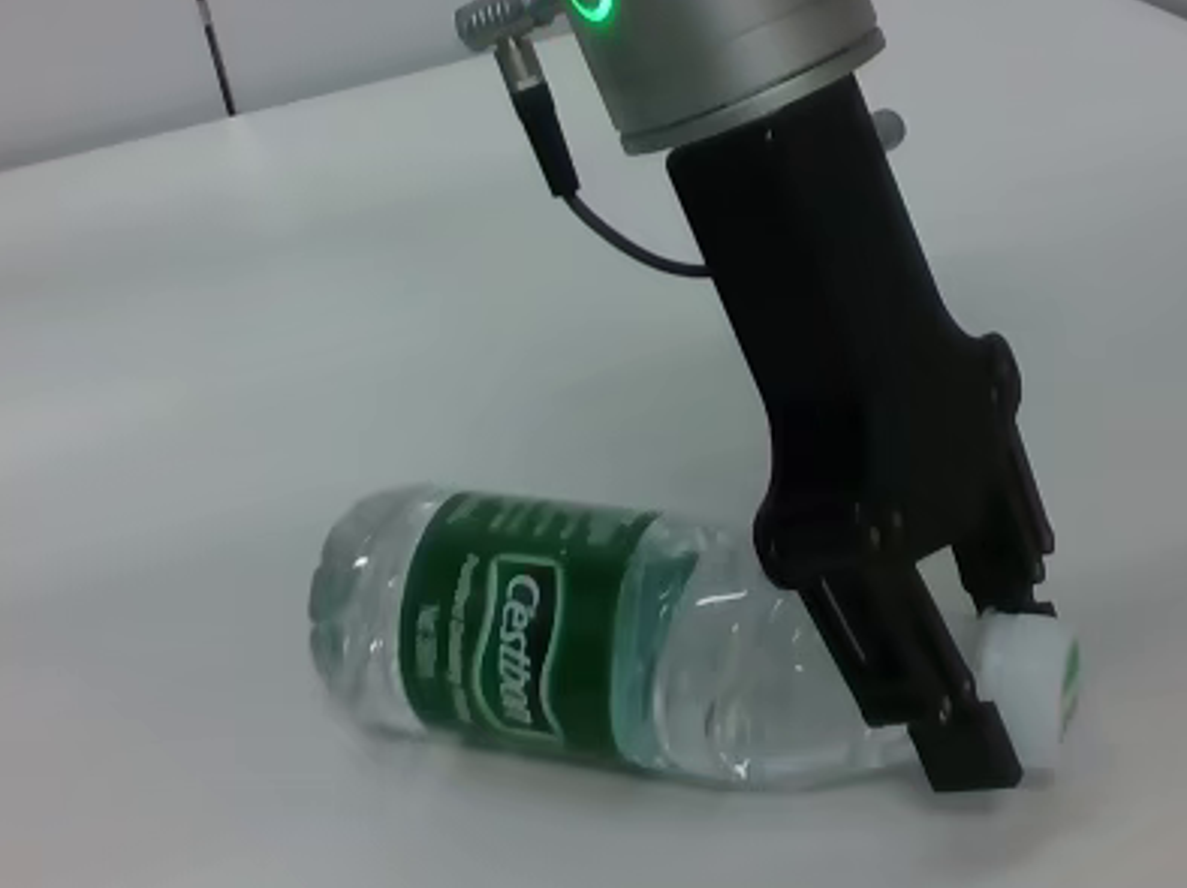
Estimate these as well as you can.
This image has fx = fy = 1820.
For the white cap, the width is 2.1 cm.
From the viewpoint of this photo, the bottle is 40.9 cm away.
